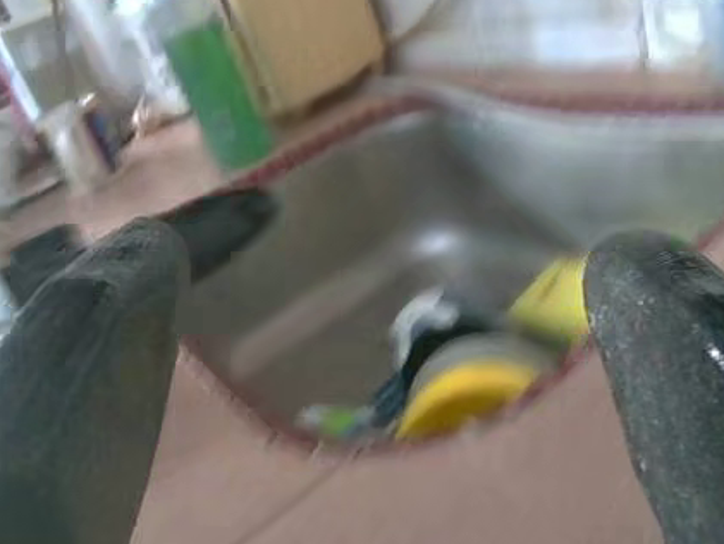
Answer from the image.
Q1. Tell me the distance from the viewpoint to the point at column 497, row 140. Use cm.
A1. 58

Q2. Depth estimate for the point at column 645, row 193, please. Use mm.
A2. 481

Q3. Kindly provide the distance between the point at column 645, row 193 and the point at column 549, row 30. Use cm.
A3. 19

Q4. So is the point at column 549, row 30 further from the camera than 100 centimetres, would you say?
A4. Nope.

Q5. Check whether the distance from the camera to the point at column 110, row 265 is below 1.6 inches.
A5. Nope.

